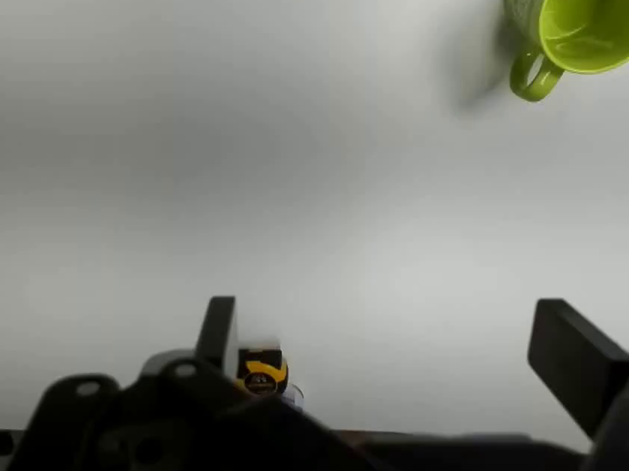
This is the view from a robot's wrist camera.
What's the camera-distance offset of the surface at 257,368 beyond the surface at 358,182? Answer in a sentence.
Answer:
It's 10.4cm farther away.
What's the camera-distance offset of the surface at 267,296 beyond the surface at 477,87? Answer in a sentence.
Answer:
It's 14.1cm farther away.
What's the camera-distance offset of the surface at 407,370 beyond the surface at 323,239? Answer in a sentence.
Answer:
It's 11.0cm farther away.
